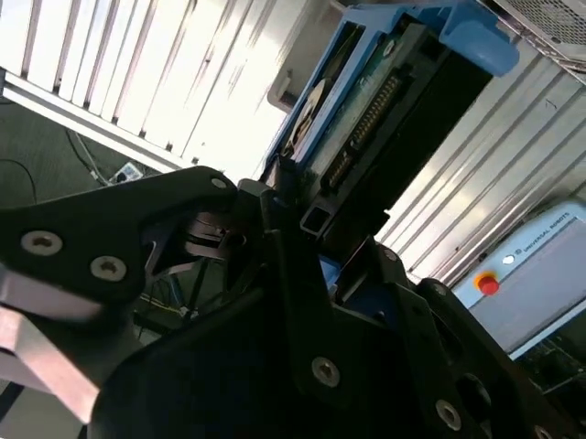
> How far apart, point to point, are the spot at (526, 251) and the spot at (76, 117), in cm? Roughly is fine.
63cm.
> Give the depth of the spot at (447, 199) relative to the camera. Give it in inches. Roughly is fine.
20in.
